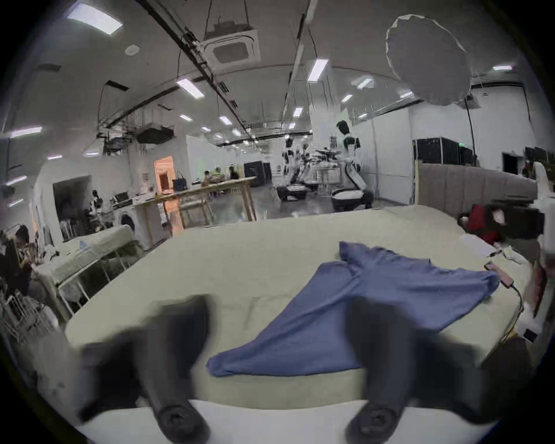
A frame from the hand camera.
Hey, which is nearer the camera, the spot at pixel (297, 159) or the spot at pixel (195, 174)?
the spot at pixel (297, 159)
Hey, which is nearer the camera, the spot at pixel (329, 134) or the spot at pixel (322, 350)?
the spot at pixel (322, 350)
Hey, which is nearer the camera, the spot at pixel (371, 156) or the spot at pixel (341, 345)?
the spot at pixel (341, 345)
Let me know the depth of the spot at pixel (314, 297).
39 cm
